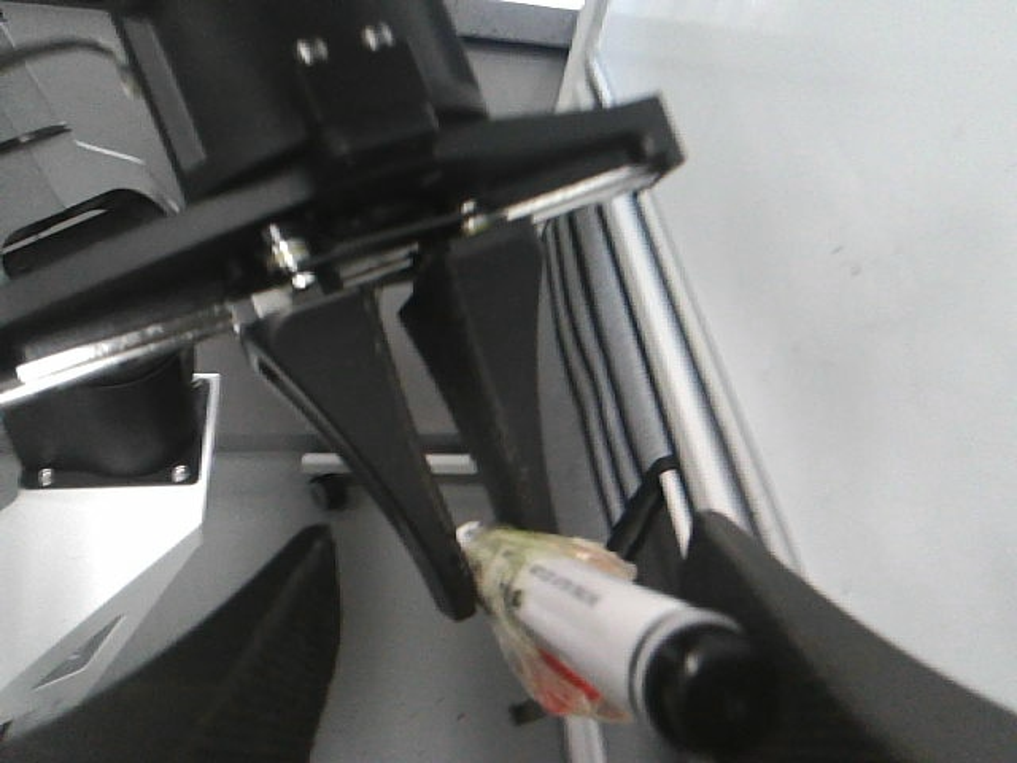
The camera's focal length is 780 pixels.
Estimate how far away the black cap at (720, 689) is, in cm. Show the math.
Actual size ≈ 1.4 cm
Opposite edges: (644, 689), (774, 689)
Size in pixels = 774 - 644 = 130 px
Depth = focal length · actual size / size in pixels = 780 · 1.4 / 130 = 8.4 cm
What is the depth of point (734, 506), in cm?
47.0
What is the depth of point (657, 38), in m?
0.62
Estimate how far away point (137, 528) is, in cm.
44.6
